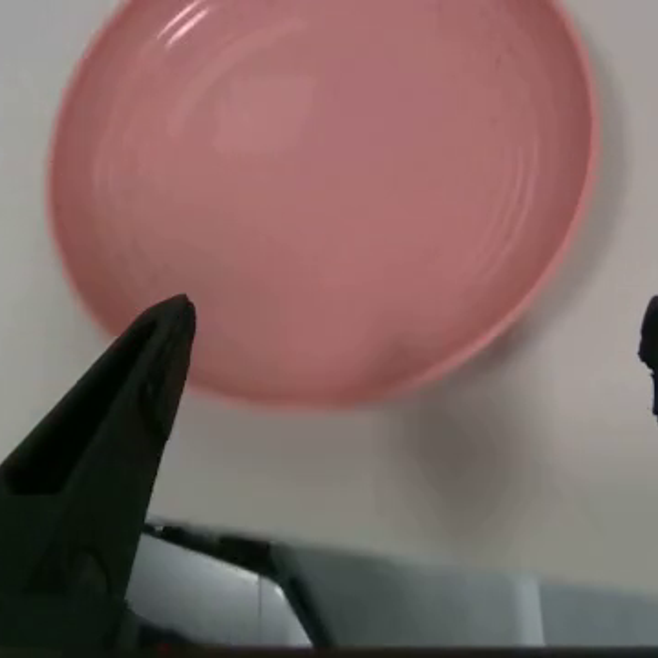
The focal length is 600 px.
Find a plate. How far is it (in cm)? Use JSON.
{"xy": [324, 192], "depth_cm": 19.7}
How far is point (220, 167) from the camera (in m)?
0.203
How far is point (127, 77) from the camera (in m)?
0.202
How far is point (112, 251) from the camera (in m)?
0.195
